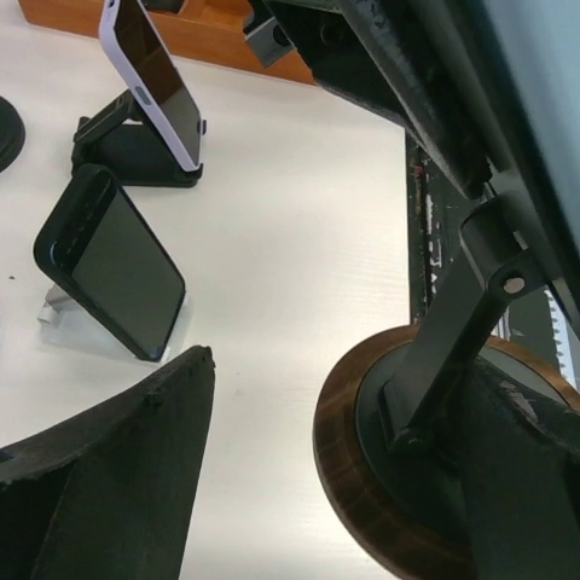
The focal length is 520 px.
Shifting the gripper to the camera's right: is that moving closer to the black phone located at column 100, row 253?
no

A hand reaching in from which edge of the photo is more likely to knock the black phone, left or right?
left

